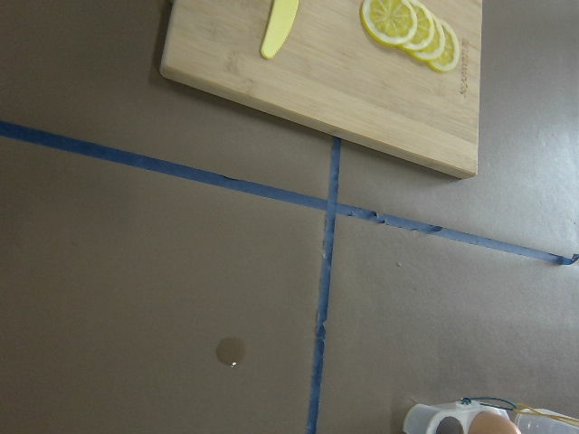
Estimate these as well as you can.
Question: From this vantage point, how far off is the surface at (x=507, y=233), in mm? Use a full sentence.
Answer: Seen from the camera, the surface at (x=507, y=233) lies at a depth of 485 mm.

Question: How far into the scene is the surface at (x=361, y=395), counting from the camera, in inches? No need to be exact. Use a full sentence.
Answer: The distance from the camera to the surface at (x=361, y=395) is 15 in.

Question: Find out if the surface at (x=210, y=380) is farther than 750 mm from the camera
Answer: No.

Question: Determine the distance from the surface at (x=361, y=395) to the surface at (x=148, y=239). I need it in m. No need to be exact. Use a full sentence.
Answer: Taking depth into account, the surface at (x=361, y=395) and the surface at (x=148, y=239) are 0.23 m apart.

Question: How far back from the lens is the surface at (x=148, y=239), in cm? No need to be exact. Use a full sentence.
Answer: The camera is separated from the surface at (x=148, y=239) by 31 cm.

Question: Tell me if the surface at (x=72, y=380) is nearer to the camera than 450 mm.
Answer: Yes.

